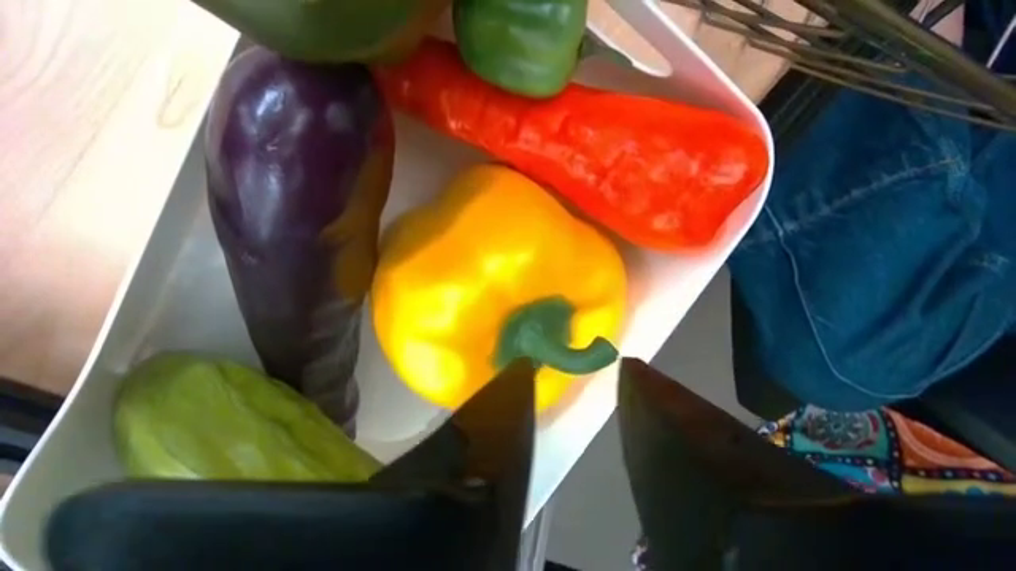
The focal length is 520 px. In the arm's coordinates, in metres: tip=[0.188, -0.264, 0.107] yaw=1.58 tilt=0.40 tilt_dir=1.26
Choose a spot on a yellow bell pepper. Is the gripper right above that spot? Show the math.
Yellow bell pepper: pixel (494, 286)
Going straight down, the gripper lands at: (503, 308)
Gap right in the image: about -0.003 m
Gap up in the image: about 0.006 m
Image right, in the arm's axes = (cos(yaw), sin(yaw)) = (cos(1.58), sin(1.58)) = (-0.009, 1.000)
Image up, in the arm's axes = (-sin(yaw), cos(yaw)) = (-1.000, -0.009)
Move = gap right * image right + gap up * image up = -0.003 * (-0.009, 1.000) + 0.006 * (-1.000, -0.009) = (-0.006, -0.003) m
New position = tip + move = (0.188, -0.264) + (-0.006, -0.003) = (0.182, -0.267) m
Distance to move = sqrt((-0.006)^2 + (-0.003)^2) = 0.007 m
Lined up (within 0.02 m)? 0.007 < 0.02, so yes
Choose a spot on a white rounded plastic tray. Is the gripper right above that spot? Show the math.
White rounded plastic tray: pixel (685, 302)
Going straight down, the gripper lands at: (503, 308)
Gap right in the image: about 0.057 m
Gap up in the image: about -0.008 m
Image right, in the arm's axes = (cos(yaw), sin(yaw)) = (cos(1.58), sin(1.58)) = (-0.009, 1.000)
Image up, in the arm's axes = (-sin(yaw), cos(yaw)) = (-1.000, -0.009)
Move = gap right * image right + gap up * image up = 0.057 * (-0.009, 1.000) + (-0.008) * (-1.000, -0.009) = (0.007, 0.057) m
New position = tip + move = (0.188, -0.264) + (0.007, 0.057) = (0.195, -0.207) m
Distance to move = sqrt(0.007^2 + 0.057^2) = 0.057 m
Lined up (within 0.02 m)? 0.057 >= 0.02, so no
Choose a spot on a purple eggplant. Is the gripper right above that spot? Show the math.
Purple eggplant: pixel (299, 189)
Going straight down, the gripper lands at: (503, 308)
Gap right in the image: about -0.046 m
Gap up in the image: about 0.034 m
Image right, in the arm's axes = (cos(yaw), sin(yaw)) = (cos(1.58), sin(1.58)) = (-0.009, 1.000)
Image up, in the arm's axes = (-sin(yaw), cos(yaw)) = (-1.000, -0.009)
Move = gap right * image right + gap up * image up = -0.046 * (-0.009, 1.000) + 0.034 * (-1.000, -0.009) = (-0.034, -0.046) m
New position = tip + move = (0.188, -0.264) + (-0.034, -0.046) = (0.154, -0.310) m
Distance to move = sqrt((-0.034)^2 + (-0.046)^2) = 0.057 m
Lined up (within 0.02 m)? 0.057 >= 0.02, so no
